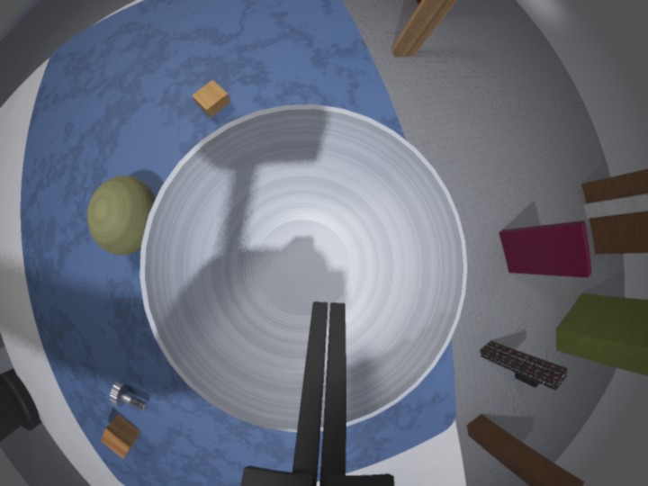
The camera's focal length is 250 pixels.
Q: What would it take, sideways and vertically, for the arm to point at the block at (121, 435)?
a) right: 18.8 cm and up: 13.6 cm b) left: 18.8 cm and down: 13.6 cm c) left: 18.8 cm and up: 13.6 cm d) right: 18.8 cm and down: 13.6 cm
A: b
Q: How far is the block at (211, 98) laterally from where the fingertips are?
a) right: 9.9 cm b) left: 9.9 cm
A: b
Q: Fingertips to the bolt: how far?
a) 58.8 cm b) 12.2 cm c) 34.8 cm d) 20.6 cm
A: d
Q: Robot, how far forward along the tool axis is the bowl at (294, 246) from your fingertips?
a) 11.5 cm b) 3.7 cm c) 5.4 cm d) 7.9 cm
A: d
Q: Report the horizontal and vertical correction that brings the gripper in line with the ball.
a) left: 12.8 cm and down: 4.1 cm b) right: 12.8 cm and down: 4.1 cm c) right: 12.8 cm and up: 4.1 cm d) left: 12.8 cm and up: 4.1 cm
A: d
